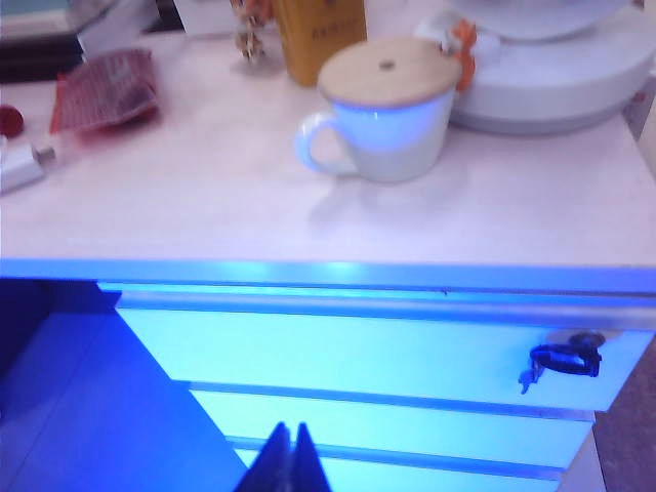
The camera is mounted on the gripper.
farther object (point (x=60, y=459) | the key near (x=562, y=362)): Point (x=60, y=459)
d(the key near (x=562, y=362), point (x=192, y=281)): 28.0 centimeters
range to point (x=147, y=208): 39.8 centimeters
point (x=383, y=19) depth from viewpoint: 61.1 centimeters
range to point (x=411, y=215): 34.6 centimeters
